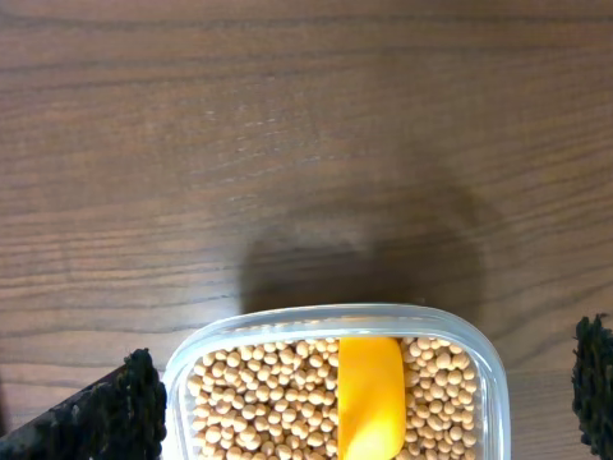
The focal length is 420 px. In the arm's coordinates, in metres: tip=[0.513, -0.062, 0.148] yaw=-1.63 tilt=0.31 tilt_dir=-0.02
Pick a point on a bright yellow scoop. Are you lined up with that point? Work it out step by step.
Bright yellow scoop: pixel (372, 371)
Going straight down, the gripper lands at: (356, 256)
Error right in the image ≈ 0.008 m
Error up in the image ≈ -0.041 m
Image right, in the arm's axes = (cos(yaw), sin(yaw)) = (cos(-1.63), sin(-1.63)) = (-0.059, -0.998)
Image up, in the arm's axes = (-sin(yaw), cos(yaw)) = (0.998, -0.059)
Move = error right × image right + error up × image up = 0.008 × (-0.059, -0.998) + (-0.041) × (0.998, -0.059) = (-0.041, -0.006) m
New position = tip + move = (0.513, -0.062) + (-0.041, -0.006) = (0.472, -0.068) m
Distance to move = √((-0.041)² + (-0.006)²) = 0.041 m
Lined up (within 0.02 m)? 0.041 ≥ 0.02, so no
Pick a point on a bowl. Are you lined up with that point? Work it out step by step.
Bowl: pixel (388, 320)
Going straight down, the gripper lands at: (356, 256)
Error right in the image ≈ 0.015 m
Error up in the image ≈ -0.016 m
Image right, in the arm's axes = (cos(yaw), sin(yaw)) = (cos(-1.63), sin(-1.63)) = (-0.059, -0.998)
Image up, in the arm's axes = (-sin(yaw), cos(yaw)) = (0.998, -0.059)
Move = error right × image right + error up × image up = 0.015 × (-0.059, -0.998) + (-0.016) × (0.998, -0.059) = (-0.017, -0.014) m
New position = tip + move = (0.513, -0.062) + (-0.017, -0.014) = (0.496, -0.076) m
Distance to move = √((-0.017)² + (-0.014)²) = 0.022 m
Lined up (within 0.02 m)? 0.022 ≥ 0.02, so no
